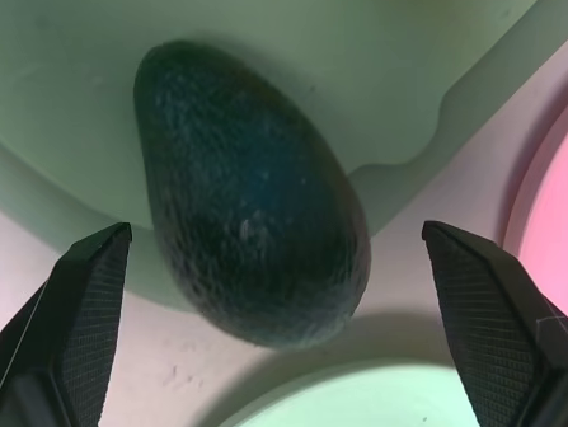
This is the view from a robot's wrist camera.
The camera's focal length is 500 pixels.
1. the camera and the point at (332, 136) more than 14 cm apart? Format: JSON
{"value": true}
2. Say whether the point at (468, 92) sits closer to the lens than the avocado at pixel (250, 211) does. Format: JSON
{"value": false}
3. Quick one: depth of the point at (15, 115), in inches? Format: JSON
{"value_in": 6.0}
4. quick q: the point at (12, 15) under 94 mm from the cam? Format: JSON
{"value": false}
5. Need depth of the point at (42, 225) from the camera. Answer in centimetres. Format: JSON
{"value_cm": 16.1}
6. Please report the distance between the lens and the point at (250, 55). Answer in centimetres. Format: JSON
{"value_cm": 16.7}
